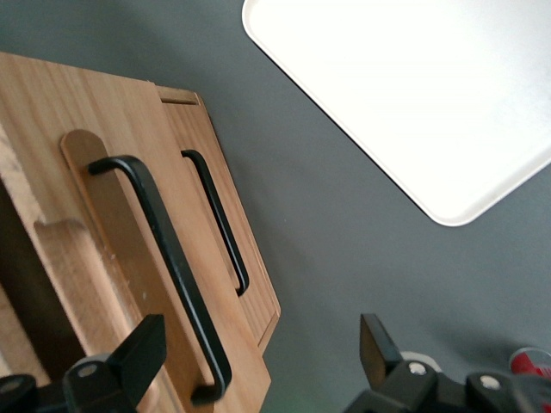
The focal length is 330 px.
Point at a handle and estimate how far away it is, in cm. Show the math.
Location: (194, 155)
Edges: (190, 149), (245, 288)
Size in pixels = √((245 − 190)² + (288 − 149)²) = 149 px
Actual size ≈ 15.9 cm
Distance from the camera = focal length × actual size / size in pixels = 330 × 15.9 / 149 = 35.2 cm
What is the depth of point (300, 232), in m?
0.472
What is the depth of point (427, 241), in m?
0.429
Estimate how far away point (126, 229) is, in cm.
20.8
